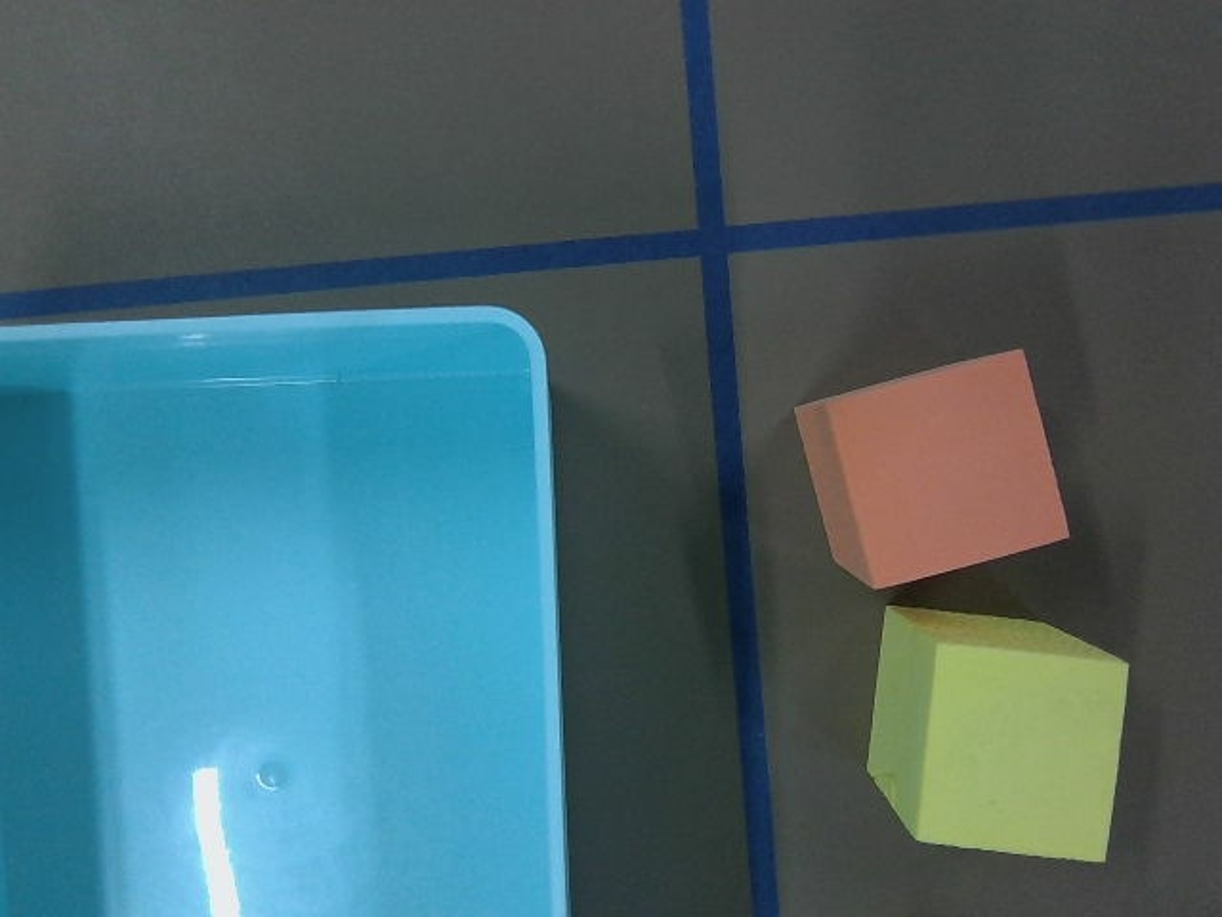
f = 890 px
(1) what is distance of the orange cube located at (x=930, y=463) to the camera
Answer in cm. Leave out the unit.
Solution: 27.3
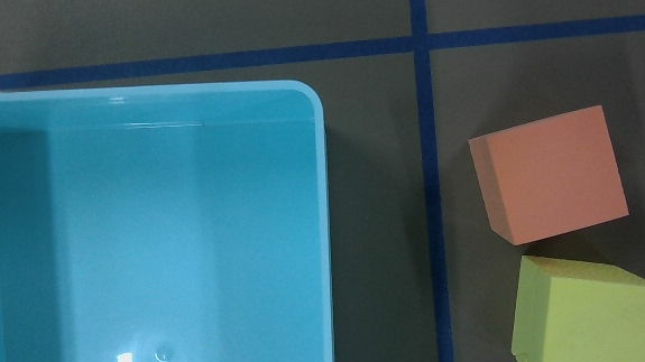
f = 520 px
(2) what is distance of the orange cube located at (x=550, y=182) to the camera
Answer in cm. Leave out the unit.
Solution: 27.5
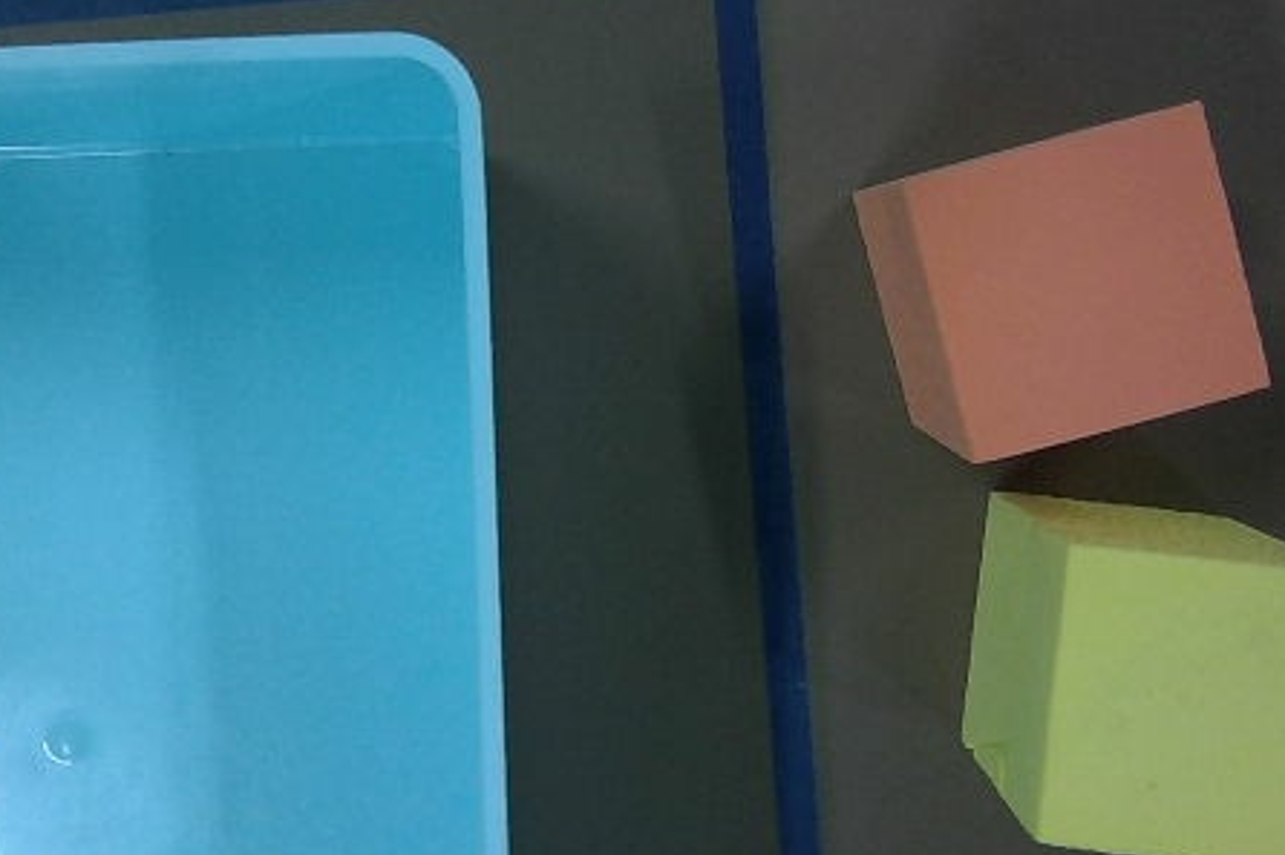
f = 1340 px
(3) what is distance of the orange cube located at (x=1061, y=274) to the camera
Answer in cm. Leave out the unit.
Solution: 27.2
